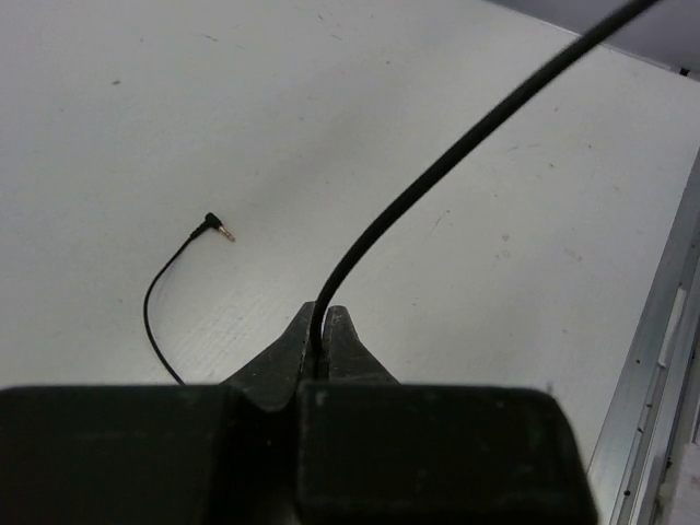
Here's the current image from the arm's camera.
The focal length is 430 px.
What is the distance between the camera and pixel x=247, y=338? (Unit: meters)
0.273 meters

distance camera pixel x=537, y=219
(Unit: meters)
0.340 meters

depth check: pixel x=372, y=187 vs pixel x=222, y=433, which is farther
pixel x=372, y=187

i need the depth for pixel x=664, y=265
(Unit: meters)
0.326 meters

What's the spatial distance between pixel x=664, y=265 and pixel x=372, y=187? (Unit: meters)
0.233 meters

